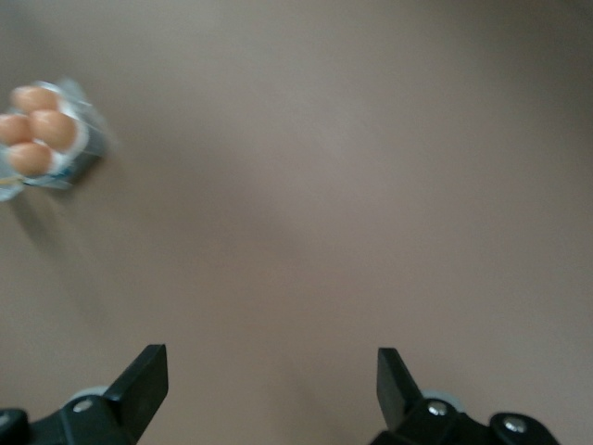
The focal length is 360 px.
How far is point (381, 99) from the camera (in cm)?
35.0
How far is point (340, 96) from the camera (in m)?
0.36
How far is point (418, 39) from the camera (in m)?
0.35
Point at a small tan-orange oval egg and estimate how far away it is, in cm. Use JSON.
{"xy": [30, 158], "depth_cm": 39.2}
